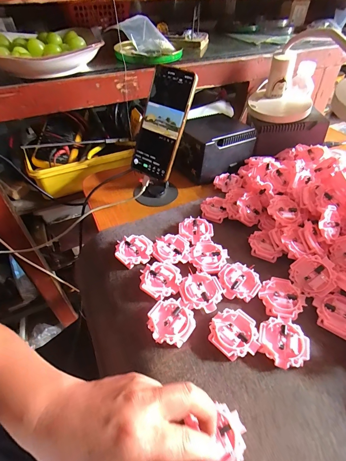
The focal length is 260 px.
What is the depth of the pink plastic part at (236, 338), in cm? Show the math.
Opposite edges: (232, 309), (232, 361)
Physical size ≈ 6.0 cm
Apparent size = 361 - 309 = 52 px
Distance from the camera = focal length × physical size / apparent size = 260 × 6.0 / 52 = 30.0 cm
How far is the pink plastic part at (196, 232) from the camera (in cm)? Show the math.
Opposite edges: (178, 230), (213, 230)
Physical size ≈ 5.5 cm
Apparent size = 213 - 178 = 35 px
Distance from the camera = focal length × physical size / apparent size = 260 × 5.5 / 35 = 40.9 cm
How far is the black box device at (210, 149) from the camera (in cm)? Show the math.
Opposite edges: (178, 149), (254, 149)
Physical size ≈ 15.6 cm
Apparent size = 254 - 178 = 76 px
Distance from the camera = focal length × physical size / apparent size = 260 × 15.6 / 76 = 53.4 cm
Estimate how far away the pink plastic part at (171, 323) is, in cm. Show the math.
Opposite edges: (171, 297), (171, 345)
Physical size ≈ 5.6 cm
Apparent size = 345 - 297 = 48 px
Distance from the camera = focal length × physical size / apparent size = 260 × 5.6 / 48 = 30.3 cm
